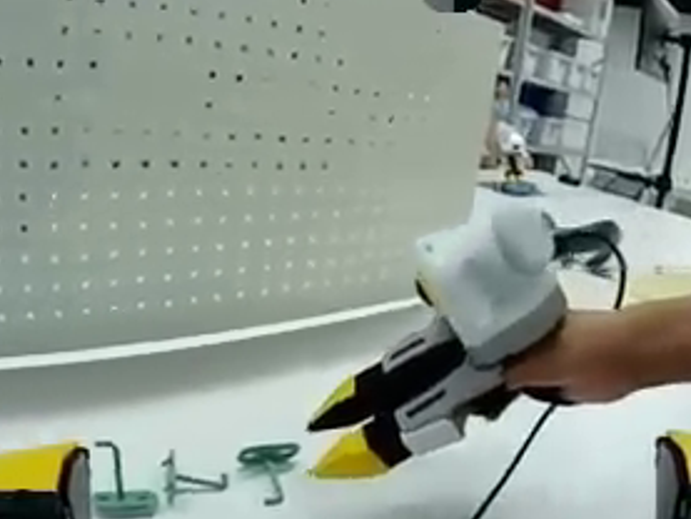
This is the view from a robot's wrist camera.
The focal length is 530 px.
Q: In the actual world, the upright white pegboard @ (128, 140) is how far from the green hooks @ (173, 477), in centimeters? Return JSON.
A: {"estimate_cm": 25.6}
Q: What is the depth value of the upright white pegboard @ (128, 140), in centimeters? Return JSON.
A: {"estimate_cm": 39.0}
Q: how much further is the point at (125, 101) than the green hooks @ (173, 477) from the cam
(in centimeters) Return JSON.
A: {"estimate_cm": 6.2}
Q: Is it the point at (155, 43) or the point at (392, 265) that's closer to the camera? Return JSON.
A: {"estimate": "point at (155, 43)"}
